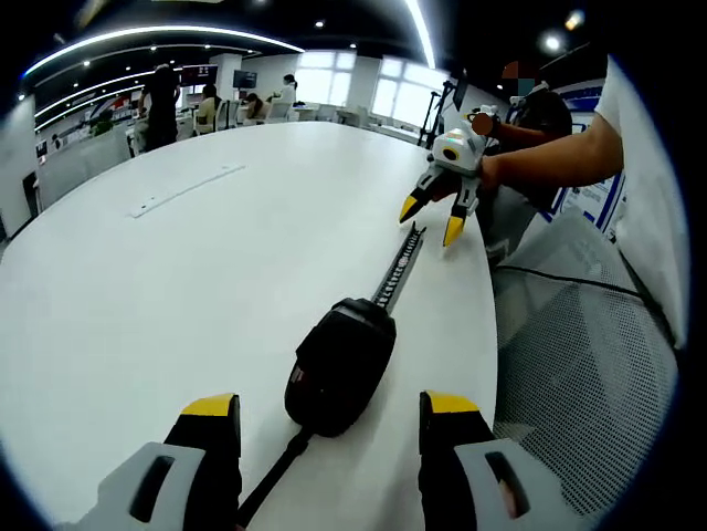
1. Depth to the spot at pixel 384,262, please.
Roughly 30.4 cm.
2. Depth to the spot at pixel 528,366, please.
Roughly 19.8 cm.
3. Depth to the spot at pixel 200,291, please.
Roughly 21.8 cm.
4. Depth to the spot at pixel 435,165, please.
Roughly 34.7 cm.
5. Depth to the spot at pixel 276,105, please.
Roughly 320.3 cm.
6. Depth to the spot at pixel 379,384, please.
Roughly 18.4 cm.
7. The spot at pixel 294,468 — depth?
Roughly 12.3 cm.
